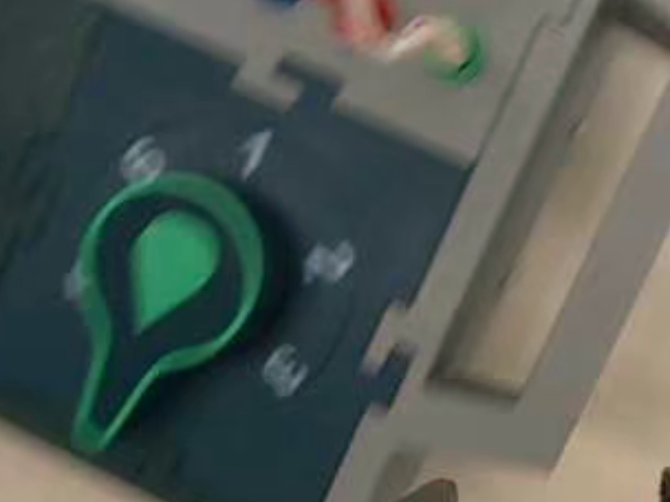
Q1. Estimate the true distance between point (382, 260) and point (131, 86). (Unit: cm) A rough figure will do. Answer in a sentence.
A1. Going straight from point (382, 260) to point (131, 86) covers 7 cm.

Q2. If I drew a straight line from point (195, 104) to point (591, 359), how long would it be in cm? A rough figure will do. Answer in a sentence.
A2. Measured in 3D, the distance from point (195, 104) to point (591, 359) is 11 cm.

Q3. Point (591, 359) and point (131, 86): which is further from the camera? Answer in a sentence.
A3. Given point (591, 359) and point (131, 86), the farther one from the lens is point (131, 86).

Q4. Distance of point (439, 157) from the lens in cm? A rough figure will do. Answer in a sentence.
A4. Seen from the camera, point (439, 157) lies at a depth of 22 cm.

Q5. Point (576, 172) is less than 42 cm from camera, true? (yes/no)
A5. Yes.

